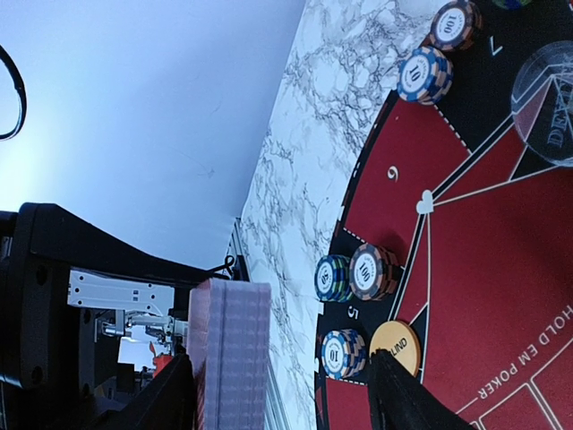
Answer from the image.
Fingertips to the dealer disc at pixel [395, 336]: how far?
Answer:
12.2 cm
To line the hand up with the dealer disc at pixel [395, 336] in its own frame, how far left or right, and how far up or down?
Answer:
right by 7.6 cm, down by 6.6 cm
